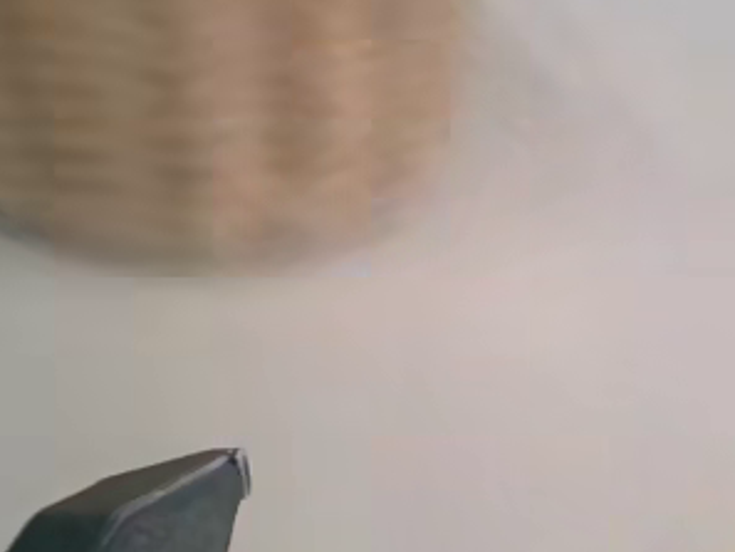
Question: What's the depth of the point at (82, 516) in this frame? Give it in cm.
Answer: 7.7 centimeters

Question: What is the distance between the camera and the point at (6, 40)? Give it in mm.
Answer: 261 millimeters

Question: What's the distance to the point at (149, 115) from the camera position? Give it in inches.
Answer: 10.3 inches

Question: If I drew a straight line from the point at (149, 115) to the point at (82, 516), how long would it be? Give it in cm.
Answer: 19.7 centimeters

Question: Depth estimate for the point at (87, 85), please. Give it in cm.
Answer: 26.1 centimeters

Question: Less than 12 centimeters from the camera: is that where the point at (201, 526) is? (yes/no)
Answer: yes

